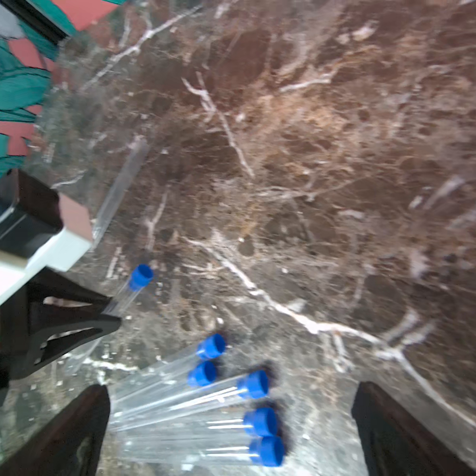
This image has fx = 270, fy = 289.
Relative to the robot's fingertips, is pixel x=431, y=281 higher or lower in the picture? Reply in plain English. In the picture, pixel x=431, y=281 appears higher than the robot's fingertips.
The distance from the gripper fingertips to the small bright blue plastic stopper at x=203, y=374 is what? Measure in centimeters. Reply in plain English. The fingertips are 11.6 centimeters from the small bright blue plastic stopper at x=203, y=374.
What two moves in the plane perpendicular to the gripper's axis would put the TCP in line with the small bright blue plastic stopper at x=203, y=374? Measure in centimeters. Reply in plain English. Aligning the claw with the small bright blue plastic stopper at x=203, y=374 in gripper coordinates takes 1.9 centimeters left and 8.4 centimeters down.
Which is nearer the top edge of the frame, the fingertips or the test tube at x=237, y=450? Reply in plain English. The fingertips are nearer the top of the frame than the test tube at x=237, y=450.
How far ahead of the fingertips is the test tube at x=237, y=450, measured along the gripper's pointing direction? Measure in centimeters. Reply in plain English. Around 4.6 centimeters to go.
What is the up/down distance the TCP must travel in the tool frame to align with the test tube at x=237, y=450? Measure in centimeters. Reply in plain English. 11.9 centimeters down in the tool frame.
